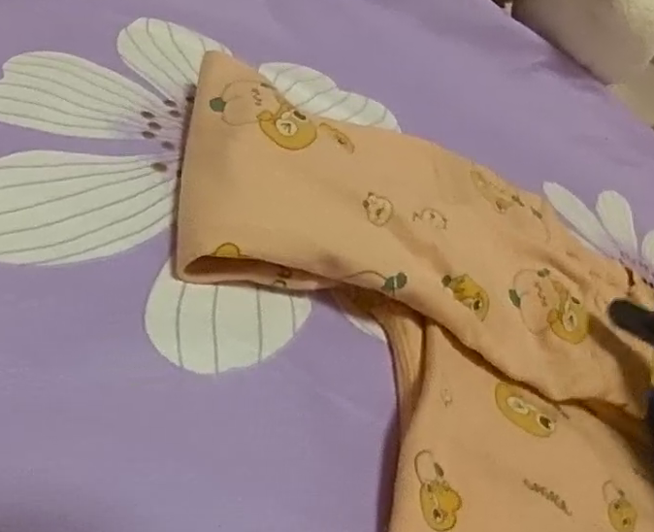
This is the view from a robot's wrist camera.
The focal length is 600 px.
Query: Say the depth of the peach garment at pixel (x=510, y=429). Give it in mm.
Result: About 219 millimeters
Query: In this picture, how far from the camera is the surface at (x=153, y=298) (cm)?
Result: About 18.2 centimeters
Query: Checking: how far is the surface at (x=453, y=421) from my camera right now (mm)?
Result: About 202 millimeters
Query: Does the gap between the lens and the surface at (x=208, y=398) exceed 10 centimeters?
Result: Yes
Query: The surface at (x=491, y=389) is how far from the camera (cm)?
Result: About 22.9 centimeters
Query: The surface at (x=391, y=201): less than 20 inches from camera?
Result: Yes
